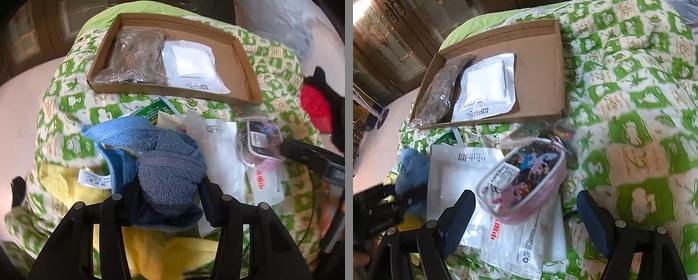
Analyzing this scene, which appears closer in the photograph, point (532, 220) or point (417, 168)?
point (532, 220)

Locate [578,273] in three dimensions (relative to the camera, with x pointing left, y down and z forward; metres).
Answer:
(-0.053, 0.132, 0.106)

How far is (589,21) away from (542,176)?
0.868ft

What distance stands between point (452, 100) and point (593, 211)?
0.941 feet

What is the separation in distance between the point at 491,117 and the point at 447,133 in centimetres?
9.3

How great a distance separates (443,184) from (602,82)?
264mm

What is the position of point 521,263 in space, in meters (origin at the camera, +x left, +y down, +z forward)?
(0.004, 0.118, 0.117)

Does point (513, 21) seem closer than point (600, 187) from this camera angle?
No

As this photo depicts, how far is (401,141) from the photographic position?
0.911 feet

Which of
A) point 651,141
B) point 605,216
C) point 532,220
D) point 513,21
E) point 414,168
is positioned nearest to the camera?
point 605,216

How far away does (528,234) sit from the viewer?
13.1 cm

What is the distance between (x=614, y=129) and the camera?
0.130 m

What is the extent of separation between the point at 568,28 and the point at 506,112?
0.645 ft

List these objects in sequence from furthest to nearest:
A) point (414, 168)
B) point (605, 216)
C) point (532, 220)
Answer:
1. point (414, 168)
2. point (532, 220)
3. point (605, 216)

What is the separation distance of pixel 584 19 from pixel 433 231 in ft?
1.075

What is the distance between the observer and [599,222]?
0.227 ft

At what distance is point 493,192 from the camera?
0.125 metres

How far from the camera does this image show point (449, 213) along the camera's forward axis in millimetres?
76

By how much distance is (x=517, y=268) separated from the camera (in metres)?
0.116

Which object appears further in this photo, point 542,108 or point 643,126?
point 542,108

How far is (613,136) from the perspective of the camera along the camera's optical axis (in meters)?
0.128

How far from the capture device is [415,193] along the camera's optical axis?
6.53 inches

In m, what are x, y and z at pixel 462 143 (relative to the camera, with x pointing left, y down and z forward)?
(0.103, 0.005, 0.243)
